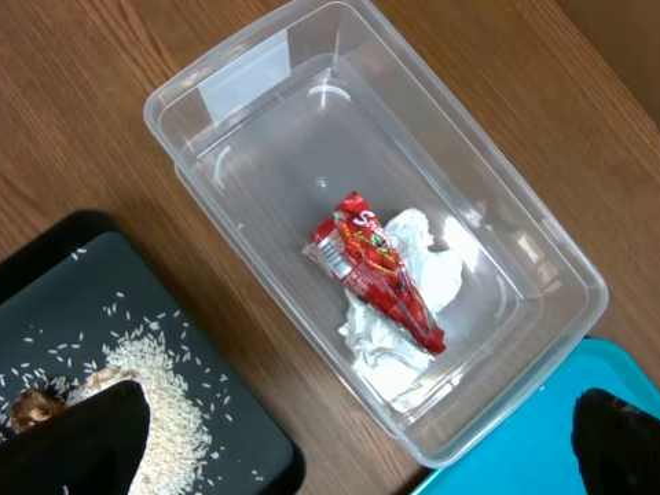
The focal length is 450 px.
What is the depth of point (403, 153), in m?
0.425
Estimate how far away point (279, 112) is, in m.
0.411
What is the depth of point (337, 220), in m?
0.341
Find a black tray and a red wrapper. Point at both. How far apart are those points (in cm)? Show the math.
Black tray: pixel (39, 300), depth ≈ 35.7 cm
Red wrapper: pixel (354, 252), depth ≈ 33.7 cm
Offset across the image ≈ 25.8 cm
Depth offset = 35.7 - 33.7 = 2.0 cm
Distance = √(offset across the image² + depth offset²) = √(25.8² + 2.0²) = 25.9 cm
